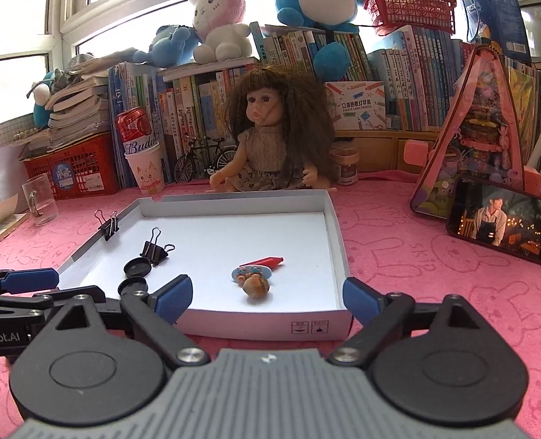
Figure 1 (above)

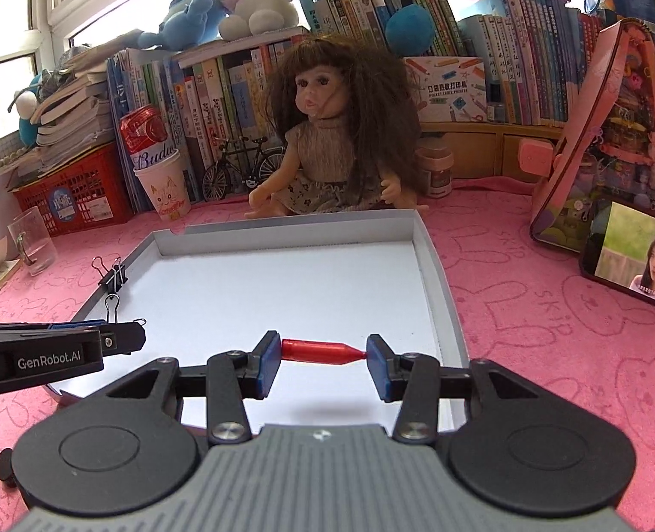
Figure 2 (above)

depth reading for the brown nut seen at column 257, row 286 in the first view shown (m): 0.230
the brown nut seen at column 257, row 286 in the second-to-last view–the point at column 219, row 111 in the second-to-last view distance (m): 0.434
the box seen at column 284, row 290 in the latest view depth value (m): 0.274
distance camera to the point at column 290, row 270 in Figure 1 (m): 0.269
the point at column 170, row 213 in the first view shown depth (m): 0.403
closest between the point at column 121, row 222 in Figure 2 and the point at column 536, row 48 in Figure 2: point at column 536, row 48 in Figure 2
